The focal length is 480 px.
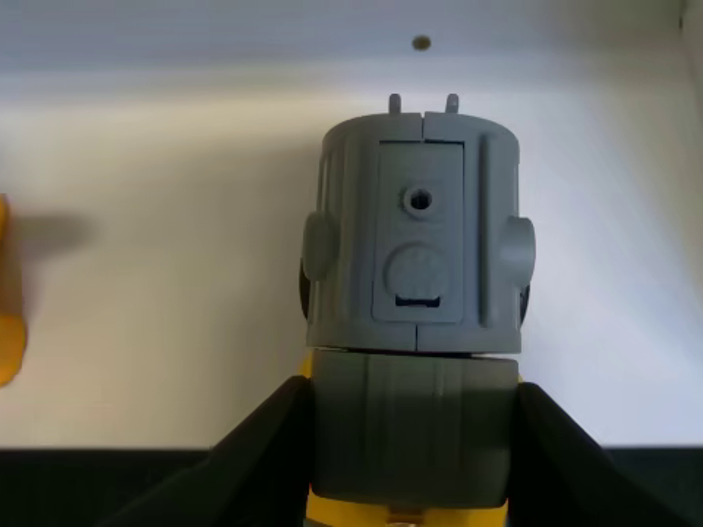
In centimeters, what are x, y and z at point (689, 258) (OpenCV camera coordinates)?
(12.2, -0.2, 16.1)

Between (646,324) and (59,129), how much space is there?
0.242 meters

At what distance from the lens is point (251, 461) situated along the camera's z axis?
6.5 centimetres

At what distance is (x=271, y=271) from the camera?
176 millimetres

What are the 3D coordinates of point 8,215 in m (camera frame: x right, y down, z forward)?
(-0.134, -0.019, 0.195)

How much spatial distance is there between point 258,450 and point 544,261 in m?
0.132

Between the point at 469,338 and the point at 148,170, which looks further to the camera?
the point at 148,170

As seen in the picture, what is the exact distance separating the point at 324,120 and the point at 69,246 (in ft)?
0.359

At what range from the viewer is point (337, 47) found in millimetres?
207

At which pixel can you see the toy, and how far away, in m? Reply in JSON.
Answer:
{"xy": [419, 240], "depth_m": 0.092}

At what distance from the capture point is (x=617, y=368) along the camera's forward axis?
0.152m

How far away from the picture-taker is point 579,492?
0.191 ft

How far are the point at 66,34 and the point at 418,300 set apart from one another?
22.4 centimetres

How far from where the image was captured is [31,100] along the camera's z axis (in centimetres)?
21.3

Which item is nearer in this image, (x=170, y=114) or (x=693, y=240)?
(x=693, y=240)

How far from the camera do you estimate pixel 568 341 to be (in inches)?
6.17

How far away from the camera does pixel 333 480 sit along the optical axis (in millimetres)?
87

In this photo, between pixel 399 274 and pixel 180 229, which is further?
pixel 180 229
